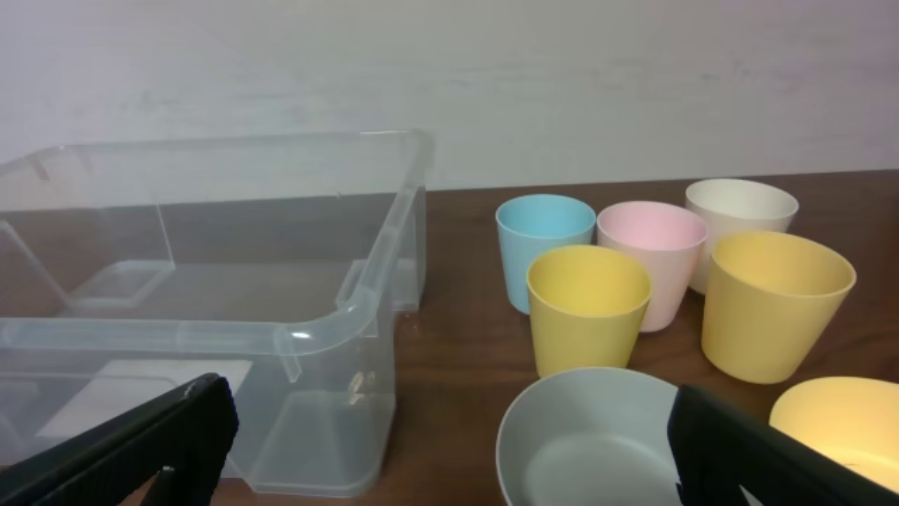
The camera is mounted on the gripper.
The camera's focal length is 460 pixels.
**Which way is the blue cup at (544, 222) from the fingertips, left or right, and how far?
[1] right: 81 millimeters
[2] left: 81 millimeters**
[1] right: 81 millimeters

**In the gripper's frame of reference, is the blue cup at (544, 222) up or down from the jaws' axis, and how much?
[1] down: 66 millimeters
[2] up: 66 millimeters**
[1] down: 66 millimeters

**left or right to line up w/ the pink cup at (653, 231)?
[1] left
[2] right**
[2] right

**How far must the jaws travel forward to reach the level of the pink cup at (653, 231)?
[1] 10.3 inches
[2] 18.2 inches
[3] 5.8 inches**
[1] 10.3 inches

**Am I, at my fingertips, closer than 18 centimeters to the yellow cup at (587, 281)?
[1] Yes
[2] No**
[2] No

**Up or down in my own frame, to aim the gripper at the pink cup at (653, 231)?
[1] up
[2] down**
[2] down

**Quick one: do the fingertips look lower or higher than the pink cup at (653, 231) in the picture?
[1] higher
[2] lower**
[2] lower

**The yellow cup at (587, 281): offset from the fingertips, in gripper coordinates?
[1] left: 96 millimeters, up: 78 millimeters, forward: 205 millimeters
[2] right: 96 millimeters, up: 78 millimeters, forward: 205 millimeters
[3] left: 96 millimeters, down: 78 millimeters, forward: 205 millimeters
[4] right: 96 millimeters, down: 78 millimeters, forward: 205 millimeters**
[4] right: 96 millimeters, down: 78 millimeters, forward: 205 millimeters

